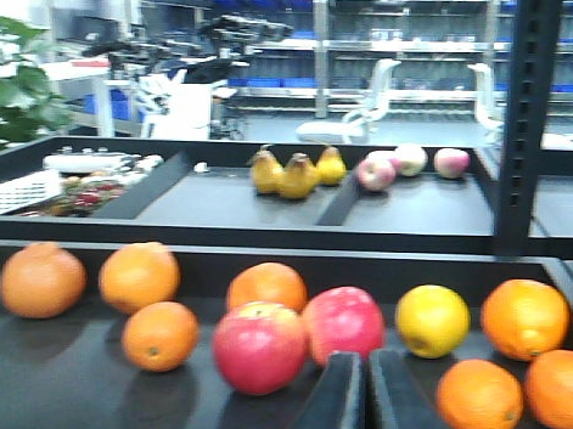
How wide is the yellow fruit at 431,314, so I know how far to open the claw? Reply in plain English.
Answer: 0.084 meters, roughly.
Camera distance of the yellow fruit at 431,314? Reply in plain English.
Answer: Somewhere near 0.671 meters.
